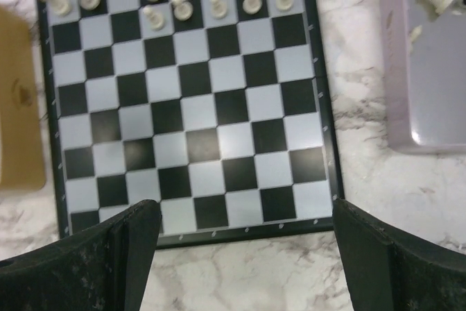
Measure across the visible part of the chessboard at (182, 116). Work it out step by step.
True size ≈ 27.8 cm
Edges: (50, 129), (330, 102)
Size in pixels = √((330 - 50)² + (129 - 102)²) = 281 px
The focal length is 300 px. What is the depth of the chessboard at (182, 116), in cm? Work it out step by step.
Depth = focal length · true size / size in pixels = 300 · 27.8 / 281 = 29.7 cm
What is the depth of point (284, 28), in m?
0.284
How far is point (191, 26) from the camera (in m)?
0.291
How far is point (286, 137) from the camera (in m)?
0.281
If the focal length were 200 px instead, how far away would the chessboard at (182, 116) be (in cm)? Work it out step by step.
Depth = focal length · true size / size in pixels = 200 · 27.8 / 281 = 19.8 cm
